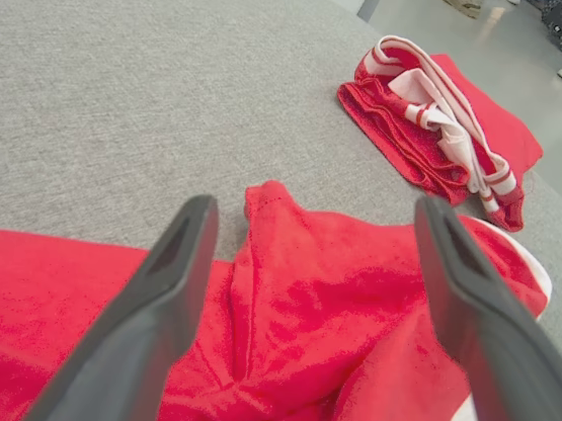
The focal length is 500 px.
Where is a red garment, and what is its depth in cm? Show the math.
Position in the image: (460, 147)
Edges: (362, 60), (522, 201)
Apparent size = √((522 - 362)² + (201 - 60)²) = 213 px
True size ≈ 14.7 cm
Depth = focal length × true size / apparent size = 500 × 14.7 / 213 = 34.5 cm
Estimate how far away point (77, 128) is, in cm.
22.4
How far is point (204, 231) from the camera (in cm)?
9.5
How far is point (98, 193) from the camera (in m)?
0.204
